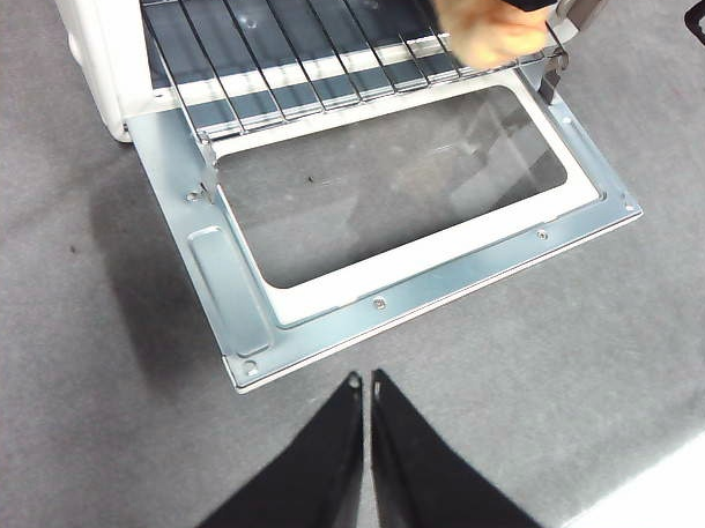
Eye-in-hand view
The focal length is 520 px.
Measured from the camera, point (x=237, y=423) is 28 centimetres away.
From the viewpoint of this photo, the bread at pixel (x=492, y=29) is 29 centimetres away.
Point (x=551, y=65) lies at roughly 36 centimetres from the camera.
From where the picture was taken, point (x=51, y=324) is about 28 centimetres away.
The door at pixel (x=430, y=295) is at a depth of 29 centimetres.
The camera depth at point (x=629, y=64) is 49 centimetres.
